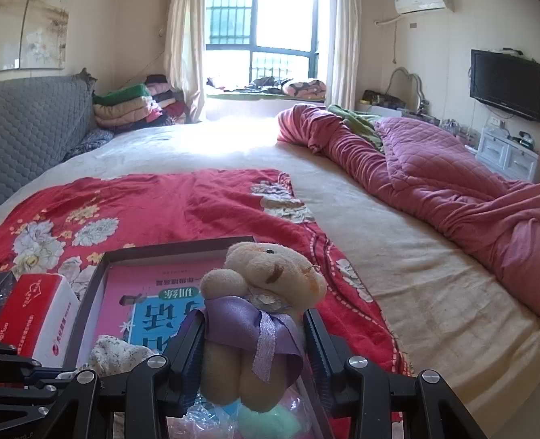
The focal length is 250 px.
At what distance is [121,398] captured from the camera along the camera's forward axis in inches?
2.07

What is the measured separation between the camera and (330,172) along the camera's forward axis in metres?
0.772

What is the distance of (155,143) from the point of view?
114.0 cm

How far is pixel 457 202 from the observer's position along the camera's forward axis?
0.433 m

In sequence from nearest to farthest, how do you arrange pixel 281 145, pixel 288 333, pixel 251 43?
pixel 288 333 → pixel 281 145 → pixel 251 43

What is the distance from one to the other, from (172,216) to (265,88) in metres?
2.953

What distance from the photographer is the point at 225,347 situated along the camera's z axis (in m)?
0.085

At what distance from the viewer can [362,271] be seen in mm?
341

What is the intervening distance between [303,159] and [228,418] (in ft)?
2.754

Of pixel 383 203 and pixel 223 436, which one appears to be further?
pixel 383 203

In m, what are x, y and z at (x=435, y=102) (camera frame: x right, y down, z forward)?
(1.756, -1.311, 2.017)

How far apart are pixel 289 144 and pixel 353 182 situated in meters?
0.467

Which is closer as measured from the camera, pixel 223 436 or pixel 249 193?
pixel 223 436

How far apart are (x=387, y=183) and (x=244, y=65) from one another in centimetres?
331.4

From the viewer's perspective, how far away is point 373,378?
0.062 m

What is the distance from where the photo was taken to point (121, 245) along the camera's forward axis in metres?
0.372

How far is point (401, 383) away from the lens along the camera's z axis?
6.1 cm

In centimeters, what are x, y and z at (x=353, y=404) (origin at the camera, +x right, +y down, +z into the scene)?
(2.7, 5.5, 5.7)

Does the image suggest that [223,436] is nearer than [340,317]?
Yes

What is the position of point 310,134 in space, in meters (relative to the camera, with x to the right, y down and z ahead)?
(0.162, -0.338, 0.945)

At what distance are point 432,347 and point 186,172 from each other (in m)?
0.722

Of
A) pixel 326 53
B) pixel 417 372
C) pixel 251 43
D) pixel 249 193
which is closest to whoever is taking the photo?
pixel 417 372

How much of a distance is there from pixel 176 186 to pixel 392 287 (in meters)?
0.533
